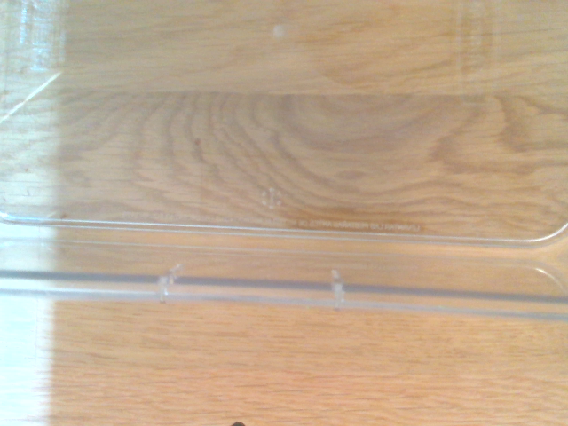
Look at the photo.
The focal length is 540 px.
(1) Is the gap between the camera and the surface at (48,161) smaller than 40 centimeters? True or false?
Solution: True
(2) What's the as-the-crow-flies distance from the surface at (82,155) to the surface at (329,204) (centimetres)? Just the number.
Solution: 9.2
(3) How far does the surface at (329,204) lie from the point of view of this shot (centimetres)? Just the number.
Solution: 19.7
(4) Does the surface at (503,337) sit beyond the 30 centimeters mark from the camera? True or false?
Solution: False
